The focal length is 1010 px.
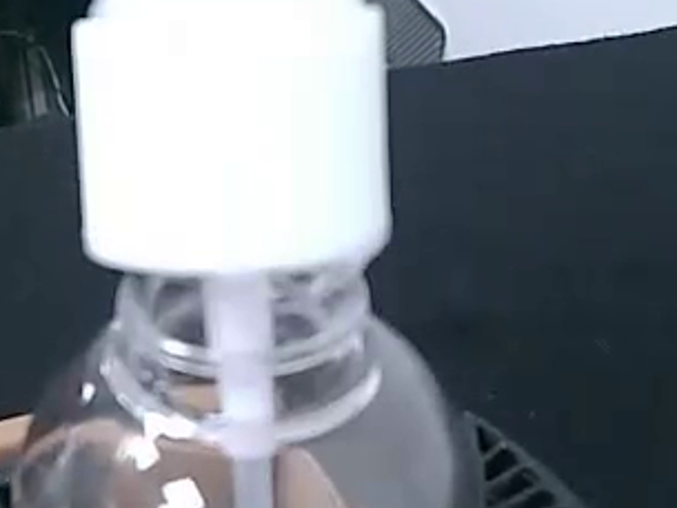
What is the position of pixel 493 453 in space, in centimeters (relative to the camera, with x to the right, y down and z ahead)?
(1.8, 2.3, 12.1)

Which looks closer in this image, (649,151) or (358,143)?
(358,143)

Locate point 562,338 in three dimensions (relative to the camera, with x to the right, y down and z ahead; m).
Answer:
(0.051, 0.020, 0.240)

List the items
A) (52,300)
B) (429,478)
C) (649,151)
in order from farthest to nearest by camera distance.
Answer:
(649,151) > (52,300) > (429,478)

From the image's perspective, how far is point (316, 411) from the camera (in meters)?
0.10

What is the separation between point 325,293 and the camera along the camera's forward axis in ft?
0.32

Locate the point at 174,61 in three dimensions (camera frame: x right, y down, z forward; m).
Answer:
(-0.014, -0.017, 0.087)

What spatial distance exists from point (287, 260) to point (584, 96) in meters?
0.24

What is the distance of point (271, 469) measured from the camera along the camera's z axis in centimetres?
9.7

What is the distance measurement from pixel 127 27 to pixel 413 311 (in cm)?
16.4

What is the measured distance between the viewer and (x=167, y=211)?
0.292 ft

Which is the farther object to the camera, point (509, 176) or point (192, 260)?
point (509, 176)

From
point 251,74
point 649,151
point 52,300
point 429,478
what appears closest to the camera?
point 251,74

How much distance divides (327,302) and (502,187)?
19.2cm

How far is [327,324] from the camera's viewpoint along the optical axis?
98mm

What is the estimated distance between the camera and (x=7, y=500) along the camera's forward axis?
0.11 m

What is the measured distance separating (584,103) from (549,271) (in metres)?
0.08

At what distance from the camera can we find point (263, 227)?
8.9cm

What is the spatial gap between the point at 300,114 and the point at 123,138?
1.6 cm

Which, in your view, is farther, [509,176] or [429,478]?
[509,176]

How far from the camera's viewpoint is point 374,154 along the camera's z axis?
97mm

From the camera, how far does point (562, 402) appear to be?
22.5 cm

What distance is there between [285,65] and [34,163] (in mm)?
209
